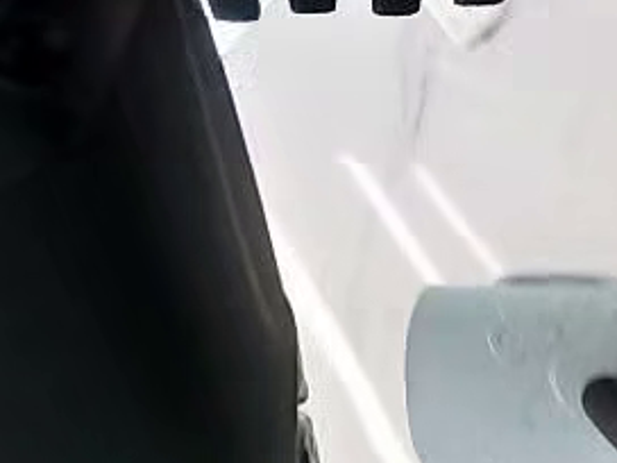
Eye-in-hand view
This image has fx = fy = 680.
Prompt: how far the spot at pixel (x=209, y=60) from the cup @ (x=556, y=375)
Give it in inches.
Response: 9.8 in

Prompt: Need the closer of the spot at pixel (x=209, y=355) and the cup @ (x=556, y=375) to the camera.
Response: the spot at pixel (x=209, y=355)

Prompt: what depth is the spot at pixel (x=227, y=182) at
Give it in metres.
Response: 0.066 m

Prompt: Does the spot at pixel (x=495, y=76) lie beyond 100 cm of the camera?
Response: no

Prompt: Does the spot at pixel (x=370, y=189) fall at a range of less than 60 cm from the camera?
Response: no

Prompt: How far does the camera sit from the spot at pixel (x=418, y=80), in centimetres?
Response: 93.0 cm

